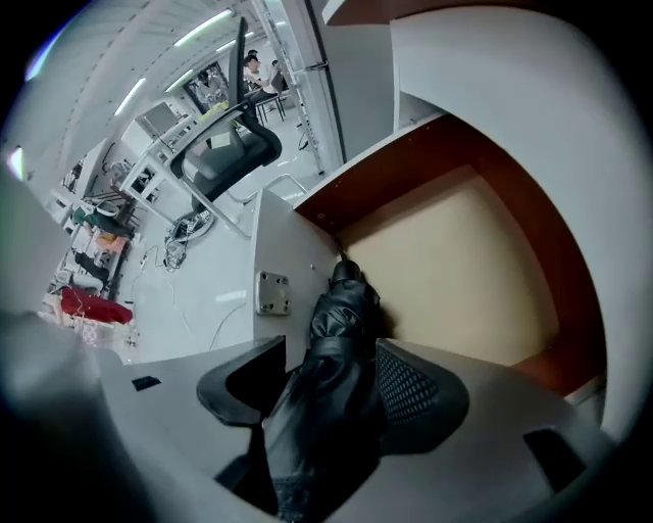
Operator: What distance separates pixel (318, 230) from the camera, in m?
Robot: Approximately 0.250 m.
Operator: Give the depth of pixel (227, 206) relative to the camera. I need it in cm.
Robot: Approximately 111.2 cm.
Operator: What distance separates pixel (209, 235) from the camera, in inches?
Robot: Approximately 41.4 in.
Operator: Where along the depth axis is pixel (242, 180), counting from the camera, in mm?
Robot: Approximately 1195 mm.
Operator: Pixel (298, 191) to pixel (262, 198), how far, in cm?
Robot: Approximately 96.2 cm.
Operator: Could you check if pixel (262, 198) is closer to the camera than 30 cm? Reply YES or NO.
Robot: YES.
